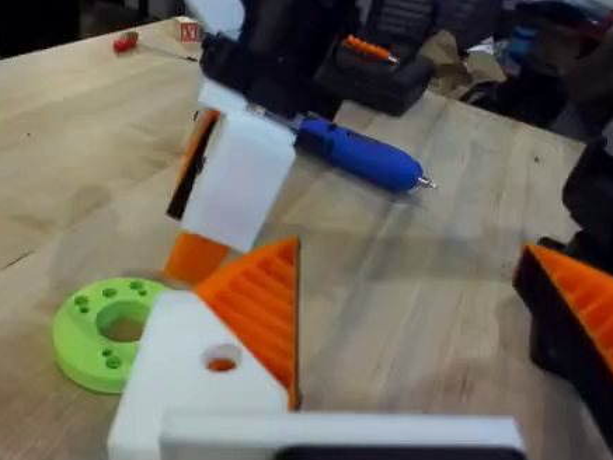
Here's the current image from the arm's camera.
Operator: From where this photo was taken, how far away is the surface at (441,129)? Round it.
Robot: Somewhere near 79 centimetres.
Operator: What's the depth of the surface at (89,84) in this frame? Round it.
Robot: The surface at (89,84) sits about 65 centimetres away.
Operator: Give the depth of the surface at (300,146) relative to the camera. Round it.
Robot: Roughly 62 centimetres.
Operator: Compute the depth of the surface at (218,14) in camera coordinates. Round it.
Robot: It's roughly 24 centimetres from the lens.
Operator: the depth at the surface at (323,281)? Round it.
Robot: 44 centimetres, roughly.
Operator: What is the distance between the camera and the surface at (438,404)? Round it.
Robot: Roughly 36 centimetres.
